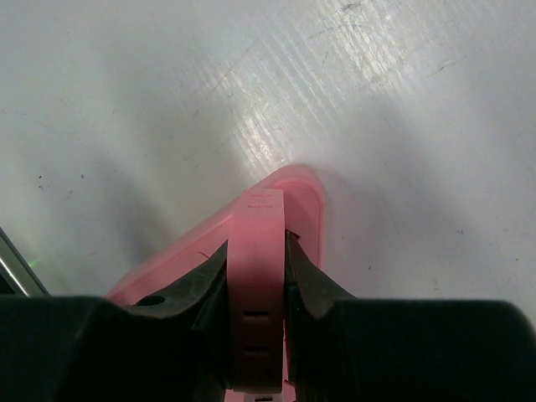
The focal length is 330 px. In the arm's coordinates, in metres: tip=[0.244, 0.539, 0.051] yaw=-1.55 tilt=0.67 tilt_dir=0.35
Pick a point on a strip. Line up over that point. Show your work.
Strip: pixel (308, 197)
Where the gripper would land: (282, 217)
Gap right in the picture ≈ 0.018 m
Gap up in the picture ≈ 0.019 m
Picture right, in the arm's axes = (cos(yaw), sin(yaw)) = (cos(-1.55), sin(-1.55)) = (0.021, -1.000)
Picture up, in the arm's axes = (-sin(yaw), cos(yaw)) = (1.000, 0.021)
Move = gap right × picture right + gap up × picture up = 0.018 × (0.021, -1.000) + 0.019 × (1.000, 0.021) = (0.019, -0.018) m
Goal = tip + move = (0.244, 0.539) + (0.019, -0.018) = (0.263, 0.521) m
Distance to move = √(0.019² + (-0.018)²) = 0.026 m
Lined up before moving (within 0.02 m)? 0.026 ≥ 0.02, so no
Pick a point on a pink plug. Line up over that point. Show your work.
Pink plug: pixel (256, 285)
Where the gripper would land: (282, 217)
Gap right in the picture ≈ 0.013 m (as if seen from straight overhead; perspective puts the point's pixel left of the landing spot)
Gap up in the picture ≈ 0.005 m (as if seen from straight overhead; perspective puts the point's pixel below the landing spot)
Picture right, in the arm's axes = (cos(yaw), sin(yaw)) = (cos(-1.55), sin(-1.55)) = (0.021, -1.000)
Picture up, in the arm's axes = (-sin(yaw), cos(yaw)) = (1.000, 0.021)
Move = gap right × picture right + gap up × picture up = 0.013 × (0.021, -1.000) + 0.005 × (1.000, 0.021) = (0.005, -0.013) m
Goal = tip + move = (0.244, 0.539) + (0.005, -0.013) = (0.249, 0.526) m
Distance to move = √(0.005² + (-0.013)²) = 0.014 m
Lined up before moving (within 0.02 m)? 0.014 < 0.02, so yes
